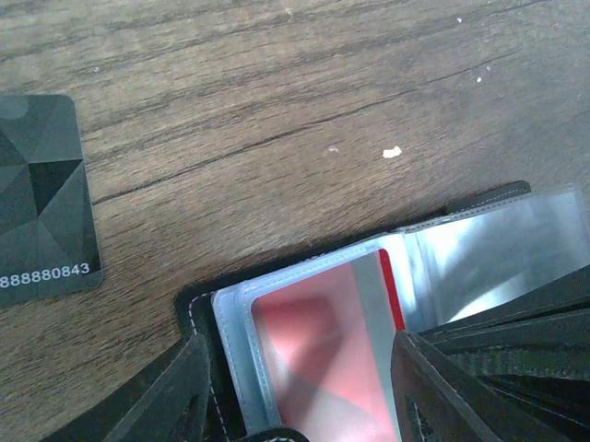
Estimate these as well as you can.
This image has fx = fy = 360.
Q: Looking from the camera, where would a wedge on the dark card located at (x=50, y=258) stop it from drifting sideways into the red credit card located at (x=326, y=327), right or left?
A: right
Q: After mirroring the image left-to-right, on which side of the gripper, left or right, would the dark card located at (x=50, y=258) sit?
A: right
